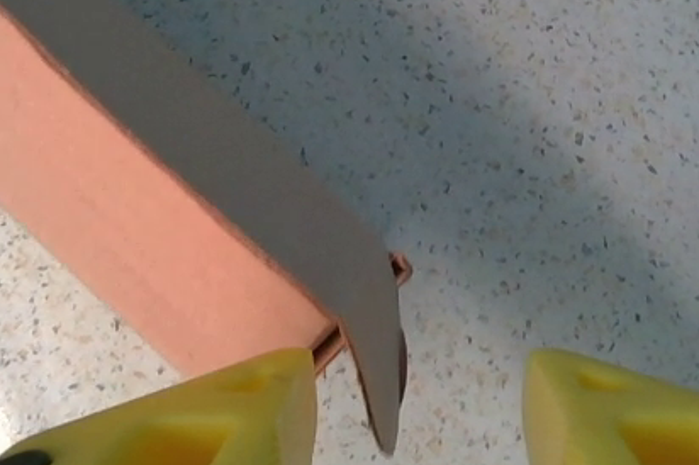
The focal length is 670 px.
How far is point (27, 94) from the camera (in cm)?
11.3
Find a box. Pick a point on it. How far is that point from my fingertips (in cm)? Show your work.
Where the fingertips would meet: pixel (419, 380), depth ≈ 9.3 cm
Box: pixel (141, 177), depth ≈ 10.9 cm
Forward = object depth − fingertip depth = 10.9 − 9.3 = 1.6 cm
Right of the fingertips ≈ -4.6 cm
Down from the fingertips ≈ -2.7 cm
Straight-line distance = √(forward² + right² + down²) = √(1.6² + (-4.6)² + (-2.7)²) = 5.6 cm
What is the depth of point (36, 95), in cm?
11.3
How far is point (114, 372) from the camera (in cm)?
21.0
